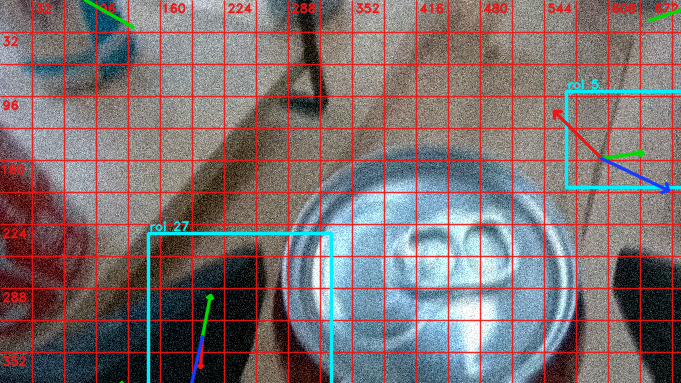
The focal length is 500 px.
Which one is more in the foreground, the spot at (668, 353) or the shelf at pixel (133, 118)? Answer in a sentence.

I'd say the spot at (668, 353).

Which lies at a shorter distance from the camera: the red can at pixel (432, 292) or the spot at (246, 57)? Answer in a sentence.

That's the red can at pixel (432, 292).

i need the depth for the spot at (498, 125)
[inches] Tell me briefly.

About 10.7 inches.

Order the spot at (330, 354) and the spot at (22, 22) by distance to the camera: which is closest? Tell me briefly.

The spot at (330, 354), by the look of it.

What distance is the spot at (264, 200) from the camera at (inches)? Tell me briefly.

Maybe 10.2 inches.

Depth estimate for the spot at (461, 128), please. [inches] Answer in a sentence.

That's 10.8 inches.

